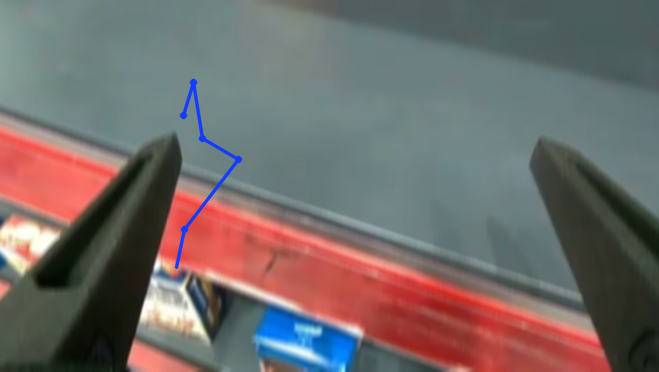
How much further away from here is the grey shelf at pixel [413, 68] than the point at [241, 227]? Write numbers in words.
Five centimetres

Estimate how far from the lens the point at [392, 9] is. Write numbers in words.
Twenty-six centimetres

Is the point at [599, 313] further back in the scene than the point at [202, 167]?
Nope

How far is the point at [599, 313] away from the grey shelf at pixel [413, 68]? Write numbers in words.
Sixteen centimetres

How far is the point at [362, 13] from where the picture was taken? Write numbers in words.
Twenty-five centimetres

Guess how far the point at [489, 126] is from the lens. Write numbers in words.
Twenty centimetres

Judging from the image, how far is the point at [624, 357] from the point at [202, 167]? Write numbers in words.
Fifteen centimetres

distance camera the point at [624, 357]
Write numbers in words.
Nine centimetres

